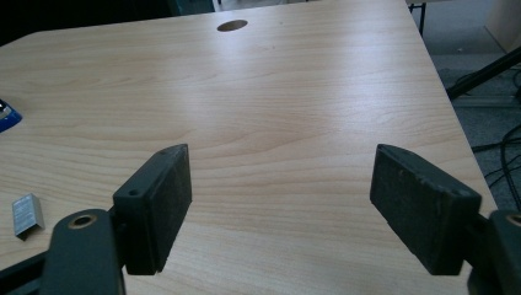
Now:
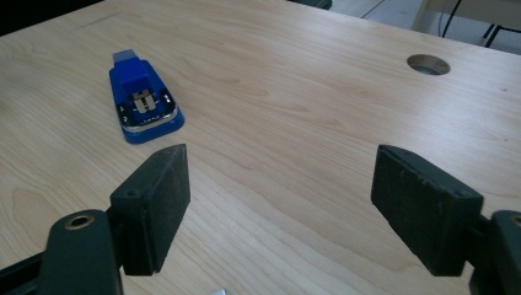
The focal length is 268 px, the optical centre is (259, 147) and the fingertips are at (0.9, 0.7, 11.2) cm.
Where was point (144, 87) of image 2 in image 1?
out of view
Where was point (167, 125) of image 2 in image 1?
[2, 122]
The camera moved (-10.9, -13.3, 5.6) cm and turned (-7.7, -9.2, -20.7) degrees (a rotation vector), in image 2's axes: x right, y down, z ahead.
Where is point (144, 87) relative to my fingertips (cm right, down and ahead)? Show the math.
Same point in image 1: out of view, so can't triangulate
Estimated depth ≈ 24.0 cm
Right of the camera = (x - centre x) * depth / focal length = (144 - 259) * 24.0 / 268 = -10.3 cm
Down from the camera = (y - centre y) * depth / focal length = (87 - 147) * 24.0 / 268 = -5.4 cm
Offset = (right, down, depth) - fingertips = (-10.3, -5.4, 24.0) - (0.9, 0.7, 11.2) = (-11.2, -6.1, 12.8) cm
Between the fingers? no
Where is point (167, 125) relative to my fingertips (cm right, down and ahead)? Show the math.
Same point in image 1: (2, 122)
Lens distortion: small
With the camera's turn undone = (2, 122) rotated by (7.7, 9.2, 20.7) degrees = (93, 15)
Shift in y = 15 - 125 = -110 px
Pixels from centre = 15 - 147 = -132 px
Depth = (focal length * move down - pixels from centre * move ahead) / shift = (268 * (-13.3) - (-132) * 5.6) / (-110) = (-3564.4 - (-739.2)) / (-110) = -2825.2 / (-110) = 25.7 cm
Right of the camera = (x - centre x) * depth / focal length = (167 - 259) * 25.7 / 268 = -8.8 cm
Down from the camera = (y - centre y) * depth / focal length = (125 - 147) * 25.7 / 268 = -2.1 cm
Offset = (right, down, depth) - fingertips = (-8.8, -2.1, 25.7) - (0.9, 0.7, 11.2) = (-9.7, -2.8, 14.5) cm
Between the fingers? no
